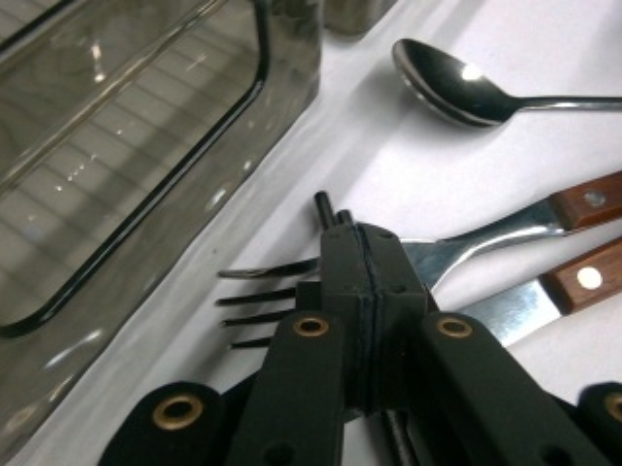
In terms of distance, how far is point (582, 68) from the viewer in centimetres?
16.2

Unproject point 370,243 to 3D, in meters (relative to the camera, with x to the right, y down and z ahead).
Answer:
(0.013, 0.002, 0.090)

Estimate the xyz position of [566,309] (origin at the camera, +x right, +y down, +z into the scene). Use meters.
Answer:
(0.070, 0.021, 0.114)

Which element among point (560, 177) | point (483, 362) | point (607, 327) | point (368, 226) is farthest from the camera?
point (560, 177)

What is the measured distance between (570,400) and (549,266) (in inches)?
1.50

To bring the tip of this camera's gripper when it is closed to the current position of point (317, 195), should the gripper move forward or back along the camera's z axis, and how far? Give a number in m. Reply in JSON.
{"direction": "forward", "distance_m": 0.018}

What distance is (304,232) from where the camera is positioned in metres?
0.130

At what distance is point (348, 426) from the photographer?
3.98 inches

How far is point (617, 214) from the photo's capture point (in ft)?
0.418

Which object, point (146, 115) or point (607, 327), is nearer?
point (607, 327)

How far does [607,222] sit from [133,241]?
0.453 feet

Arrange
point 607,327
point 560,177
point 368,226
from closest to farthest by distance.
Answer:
point 368,226
point 607,327
point 560,177

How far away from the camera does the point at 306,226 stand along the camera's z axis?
0.130 meters

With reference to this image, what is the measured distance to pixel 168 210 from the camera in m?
0.105

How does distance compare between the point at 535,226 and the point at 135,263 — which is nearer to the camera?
the point at 135,263

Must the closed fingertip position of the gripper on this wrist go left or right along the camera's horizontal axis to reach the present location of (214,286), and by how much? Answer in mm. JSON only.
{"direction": "left", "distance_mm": 39}

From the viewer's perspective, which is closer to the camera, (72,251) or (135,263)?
(135,263)

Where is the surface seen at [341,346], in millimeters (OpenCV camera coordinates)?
(5, 17, 64)

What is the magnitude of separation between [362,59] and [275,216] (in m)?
0.074

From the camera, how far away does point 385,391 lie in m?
0.077

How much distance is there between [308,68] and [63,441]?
0.410 feet

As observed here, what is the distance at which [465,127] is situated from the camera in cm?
14.8

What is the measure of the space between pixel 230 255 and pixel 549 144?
11.6cm

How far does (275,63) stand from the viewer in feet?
0.379

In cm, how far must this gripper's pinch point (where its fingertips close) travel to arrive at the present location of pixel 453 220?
4.0

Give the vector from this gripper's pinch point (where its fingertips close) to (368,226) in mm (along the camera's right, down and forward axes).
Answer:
(2, -9, -15)

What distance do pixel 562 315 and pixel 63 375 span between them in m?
0.130
